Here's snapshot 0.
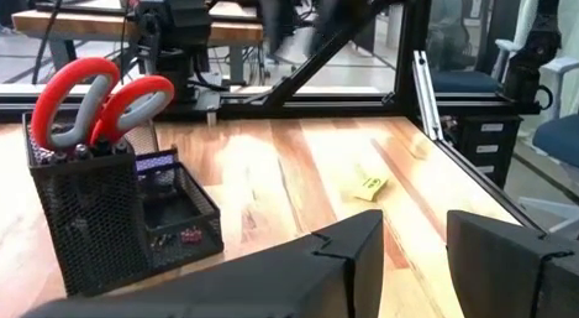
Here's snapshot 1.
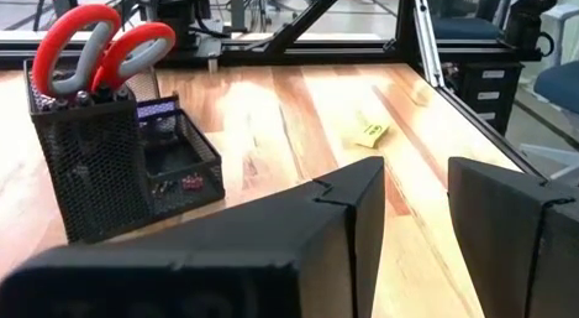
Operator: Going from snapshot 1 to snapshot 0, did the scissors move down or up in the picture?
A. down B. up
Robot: A.
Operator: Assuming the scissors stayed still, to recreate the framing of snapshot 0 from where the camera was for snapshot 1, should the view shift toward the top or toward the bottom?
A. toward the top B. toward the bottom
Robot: A.
